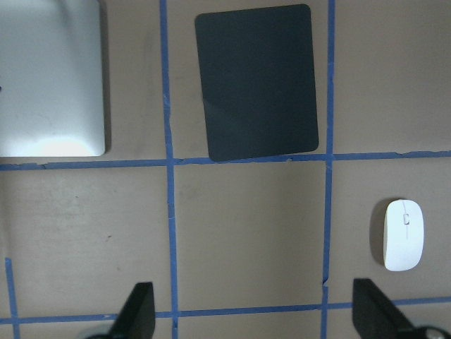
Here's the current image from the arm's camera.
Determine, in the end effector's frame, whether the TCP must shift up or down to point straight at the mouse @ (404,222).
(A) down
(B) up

A

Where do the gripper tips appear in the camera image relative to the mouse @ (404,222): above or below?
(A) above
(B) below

B

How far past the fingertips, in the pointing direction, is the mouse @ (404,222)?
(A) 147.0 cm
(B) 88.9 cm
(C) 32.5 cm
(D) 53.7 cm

C

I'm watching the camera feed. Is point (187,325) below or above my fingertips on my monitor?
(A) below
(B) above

A

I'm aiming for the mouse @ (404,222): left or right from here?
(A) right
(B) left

A

